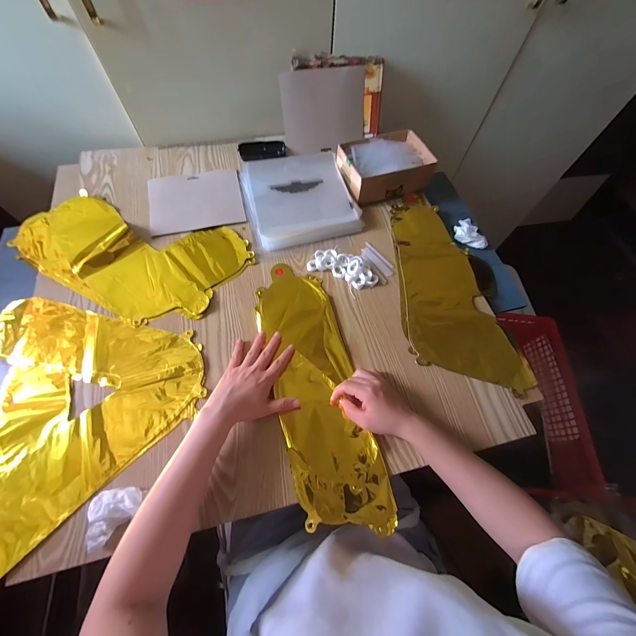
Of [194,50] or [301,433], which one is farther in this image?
[194,50]

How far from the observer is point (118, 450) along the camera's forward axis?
0.404m

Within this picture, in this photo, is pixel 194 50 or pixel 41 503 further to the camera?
pixel 194 50

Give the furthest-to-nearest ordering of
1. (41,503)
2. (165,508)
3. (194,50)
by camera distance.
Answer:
(194,50), (41,503), (165,508)

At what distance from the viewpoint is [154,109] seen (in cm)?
65.0

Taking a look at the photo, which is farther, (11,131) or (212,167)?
(11,131)

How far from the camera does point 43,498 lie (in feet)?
1.235

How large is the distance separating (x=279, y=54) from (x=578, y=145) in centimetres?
109.3

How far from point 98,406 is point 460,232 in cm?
74.1

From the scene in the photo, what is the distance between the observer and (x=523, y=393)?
46.5 cm

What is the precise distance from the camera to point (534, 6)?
62.6 centimetres

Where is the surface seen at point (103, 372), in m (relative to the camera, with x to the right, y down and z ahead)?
(-0.342, 0.086, 0.454)

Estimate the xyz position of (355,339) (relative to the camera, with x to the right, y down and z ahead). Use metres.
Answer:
(0.066, 0.038, 0.497)

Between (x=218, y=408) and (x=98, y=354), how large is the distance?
254mm

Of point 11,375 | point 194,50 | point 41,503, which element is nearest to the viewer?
point 41,503

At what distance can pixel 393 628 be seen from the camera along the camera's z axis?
0.712 ft

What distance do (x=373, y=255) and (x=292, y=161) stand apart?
0.987 feet

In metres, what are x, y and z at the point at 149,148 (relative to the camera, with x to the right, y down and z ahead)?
(-0.415, -0.416, 0.701)

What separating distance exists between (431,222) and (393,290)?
0.195 m

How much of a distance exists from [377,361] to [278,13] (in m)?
0.704

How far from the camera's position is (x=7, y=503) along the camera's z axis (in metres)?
0.376

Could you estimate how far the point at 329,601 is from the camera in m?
0.245

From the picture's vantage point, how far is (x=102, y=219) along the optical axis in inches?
22.99
